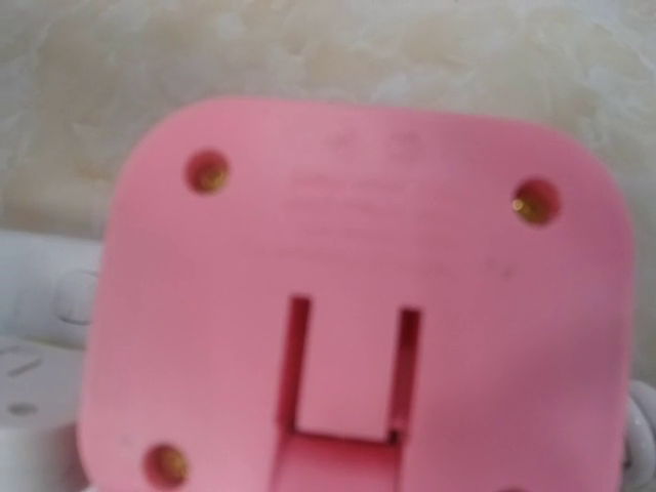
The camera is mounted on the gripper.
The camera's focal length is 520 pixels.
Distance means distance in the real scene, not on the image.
The estimated distance from the spot at 171,87 to the spot at 45,446 is 157 millimeters.
The estimated distance from the spot at 151,47 to the spot at 577,71 is 179 millimeters.
The estimated distance from the spot at 432,217 to the spot at 148,207 is 34 millimeters.
The image puts the spot at 577,71 at a depth of 193 millimeters.
In this photo, of the spot at 601,43 and the spot at 432,217, the one closer to the camera is the spot at 432,217.
Relative to the camera, the spot at 171,87 sits at a depth of 204 millimeters.
Checking the spot at 148,207 against the spot at 151,47, the farther from the camera turns out to be the spot at 151,47.
